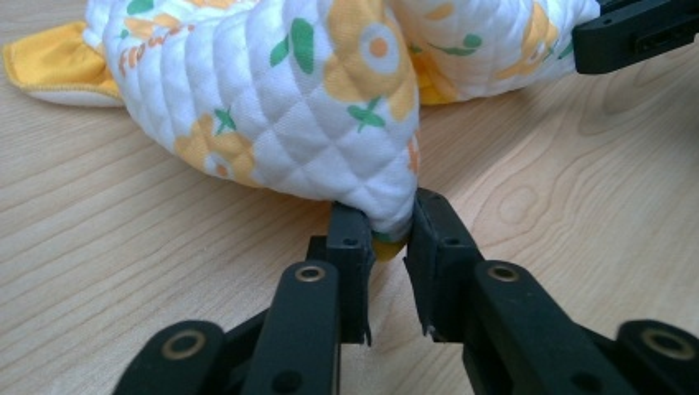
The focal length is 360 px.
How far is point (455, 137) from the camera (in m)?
0.171
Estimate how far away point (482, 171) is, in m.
0.162
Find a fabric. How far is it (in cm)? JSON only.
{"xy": [276, 88], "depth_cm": 7.1}
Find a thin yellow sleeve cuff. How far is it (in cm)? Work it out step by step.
Position in the image: (56, 69)
Endpoints: (46, 32), (70, 104)
Apparent size = sqrt((70 - 46)^2 + (104 - 32)^2) = 76 px
Physical size ≈ 3.3 cm
Distance = focal length * physical size / apparent size = 360 * 3.3 / 76 = 15.6 cm
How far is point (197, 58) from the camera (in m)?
0.078
